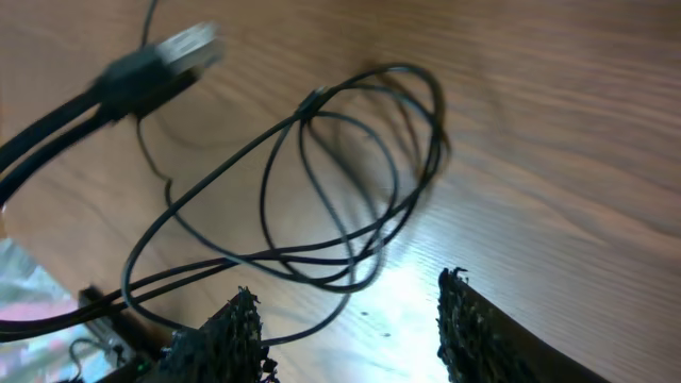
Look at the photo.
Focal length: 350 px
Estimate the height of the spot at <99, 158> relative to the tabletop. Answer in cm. 0.0 cm.
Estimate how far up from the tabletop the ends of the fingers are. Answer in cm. 20.4 cm.
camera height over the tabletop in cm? 28.0 cm.
